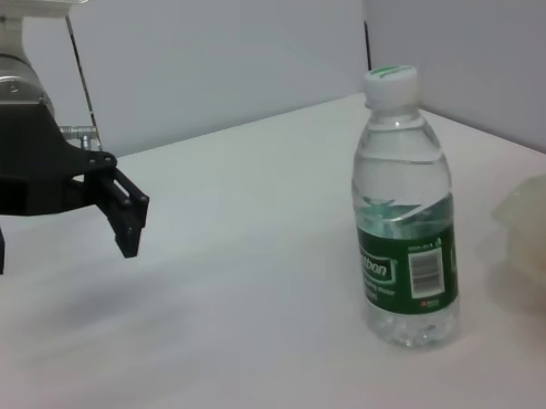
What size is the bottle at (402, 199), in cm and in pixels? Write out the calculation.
Actual size ≈ 17.9 cm
Opposite edges: (390, 66), (416, 346)
Size in pixels = √((416 - 390)² + (346 - 66)²) = 281 px
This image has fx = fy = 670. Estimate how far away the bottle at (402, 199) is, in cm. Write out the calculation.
Depth = focal length × actual size / size in pixels = 670 × 17.9 / 281 = 42.7 cm
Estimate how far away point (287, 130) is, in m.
0.886
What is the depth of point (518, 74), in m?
0.692
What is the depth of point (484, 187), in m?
0.636
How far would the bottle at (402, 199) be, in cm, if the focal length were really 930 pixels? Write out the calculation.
Depth = focal length × actual size / size in pixels = 930 × 17.9 / 281 = 59.2 cm
